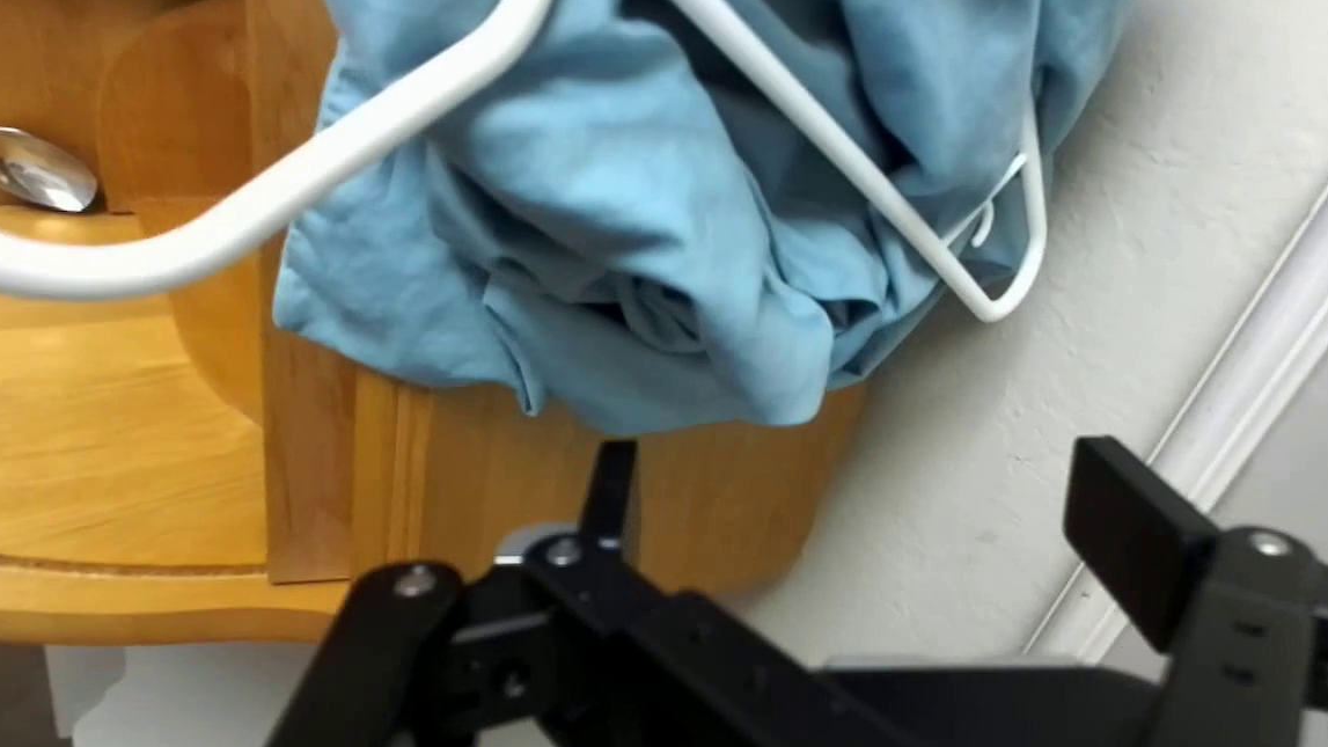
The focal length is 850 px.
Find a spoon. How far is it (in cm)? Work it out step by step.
Location: (37, 168)
Endpoints: (12, 196), (41, 138)
Apparent span = √((41 - 12)² + (196 - 138)²) = 65 px
True span ≈ 4.0 cm
Depth = focal length × true span / apparent span = 850 × 4.0 / 65 = 52.3 cm
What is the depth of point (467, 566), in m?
0.309
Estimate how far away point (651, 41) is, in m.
0.178
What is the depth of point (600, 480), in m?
0.141
